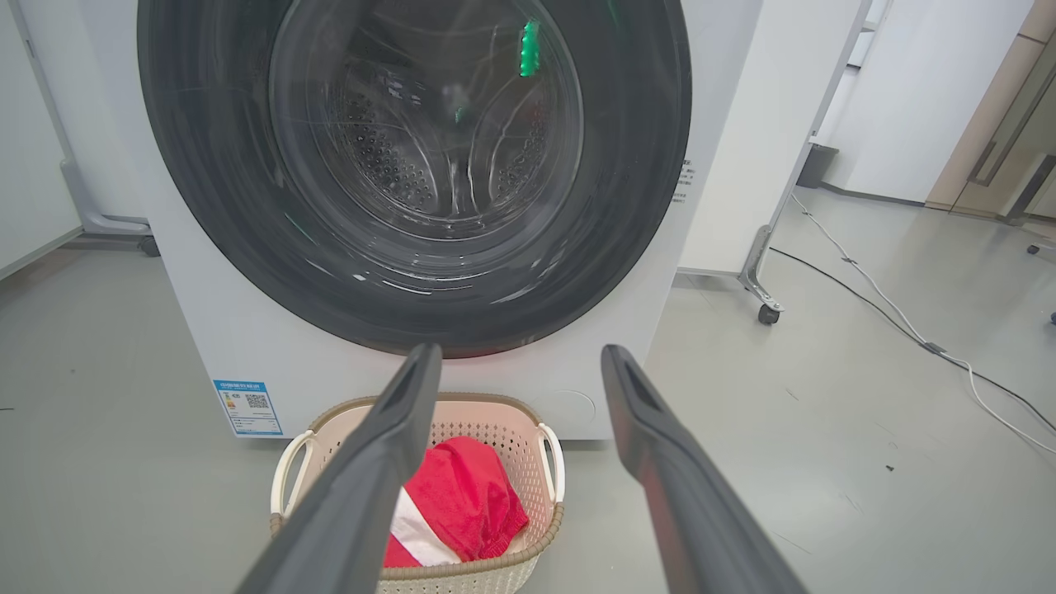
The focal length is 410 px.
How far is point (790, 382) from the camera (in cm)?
85.8
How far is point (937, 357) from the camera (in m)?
1.03
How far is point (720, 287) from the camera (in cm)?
122.0
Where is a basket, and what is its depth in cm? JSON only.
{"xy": [489, 417], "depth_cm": 53.1}
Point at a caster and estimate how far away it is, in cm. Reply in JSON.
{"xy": [768, 316], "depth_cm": 105.4}
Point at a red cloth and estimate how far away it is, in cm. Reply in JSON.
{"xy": [459, 489], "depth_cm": 42.7}
